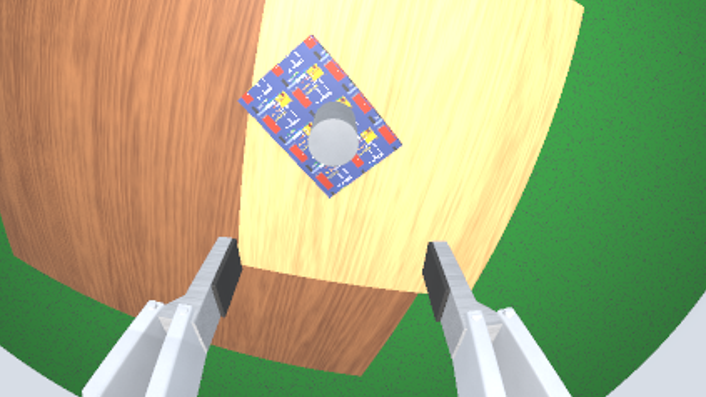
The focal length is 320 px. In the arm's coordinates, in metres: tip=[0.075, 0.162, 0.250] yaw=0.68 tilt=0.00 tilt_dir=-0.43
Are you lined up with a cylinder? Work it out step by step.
Cylinder: pixel (334, 134)
Spot straight below the gripper: (336, 143)
Gap right in the picture: about -0.002 m
Gap up in the picture: about 0.009 m
Picture right, in the arm's axes = (cos(yaw), sin(yaw)) = (cos(0.68), sin(0.68)) = (0.778, 0.629)
Picture up, in the arm's axes = (-sin(yaw), cos(yaw)) = (-0.629, 0.778)
Move = gap right * picture right + gap up * picture up = -0.002 * (0.778, 0.629) + 0.009 * (-0.629, 0.778) = (-0.007, 0.006) m
Target = tip + move = (0.075, 0.162) + (-0.007, 0.006) = (0.068, 0.168) m
Distance to move = sqrt((-0.007)^2 + 0.006^2) = 0.009 m
Lined up (within 0.02 m)? 0.009 < 0.02, so yes
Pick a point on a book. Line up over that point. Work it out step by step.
Book: pixel (297, 102)
Spot straight below the gripper: (336, 143)
Gap right in the picture: about -0.048 m
Gap up in the picture: about 0.023 m
Picture right, in the arm's axes = (cos(yaw), sin(yaw)) = (cos(0.68), sin(0.68)) = (0.778, 0.629)
Picture up, in the arm's axes = (-sin(yaw), cos(yaw)) = (-0.629, 0.778)
Move = gap right * picture right + gap up * picture up = -0.048 * (0.778, 0.629) + 0.023 * (-0.629, 0.778) = (-0.052, -0.012) m
Target = tip + move = (0.075, 0.162) + (-0.052, -0.012) = (0.023, 0.150) m
Distance to move = sqrt((-0.052)^2 + (-0.012)^2) = 0.053 m
Already lined up (within 0.02 m)? 0.053 >= 0.02, so no
